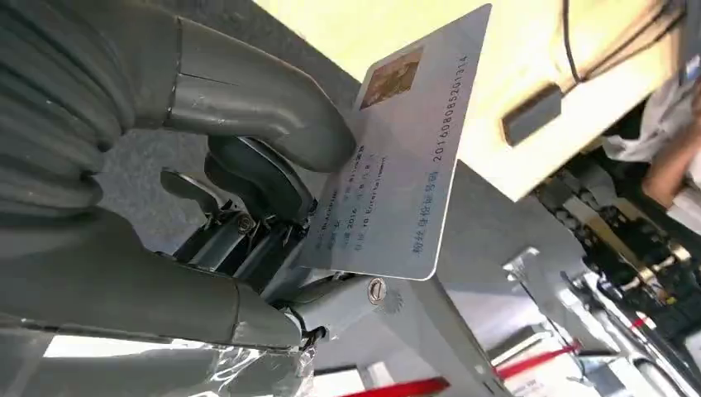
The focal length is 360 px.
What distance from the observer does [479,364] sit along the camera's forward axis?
3.624ft

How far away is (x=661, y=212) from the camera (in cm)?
77.3

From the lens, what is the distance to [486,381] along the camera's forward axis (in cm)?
107.1

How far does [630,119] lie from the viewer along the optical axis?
702 mm

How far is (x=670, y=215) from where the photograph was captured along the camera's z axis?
0.752 m

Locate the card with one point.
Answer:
(406, 157)

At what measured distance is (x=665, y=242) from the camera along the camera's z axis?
1160 millimetres
